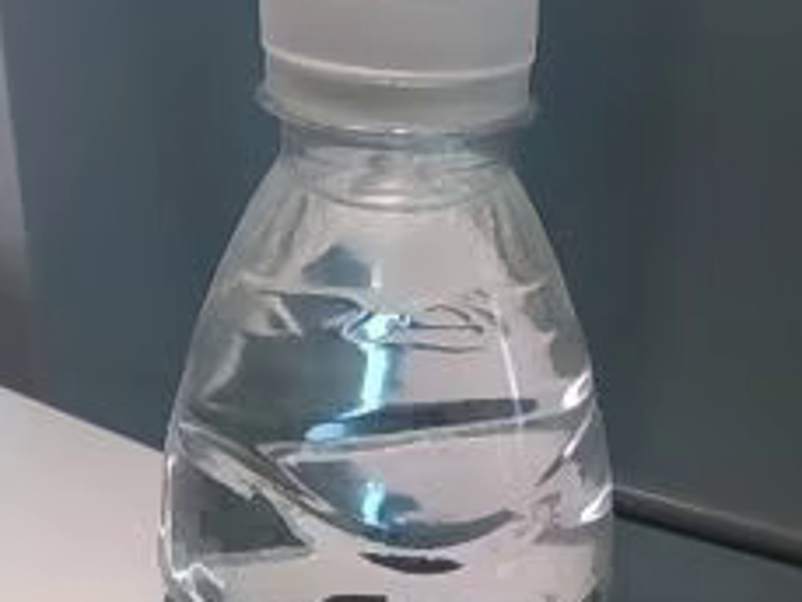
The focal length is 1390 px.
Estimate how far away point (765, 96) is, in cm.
81.5
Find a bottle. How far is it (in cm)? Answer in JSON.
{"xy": [383, 428], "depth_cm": 15.8}
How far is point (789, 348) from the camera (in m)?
0.884
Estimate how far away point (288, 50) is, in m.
0.149
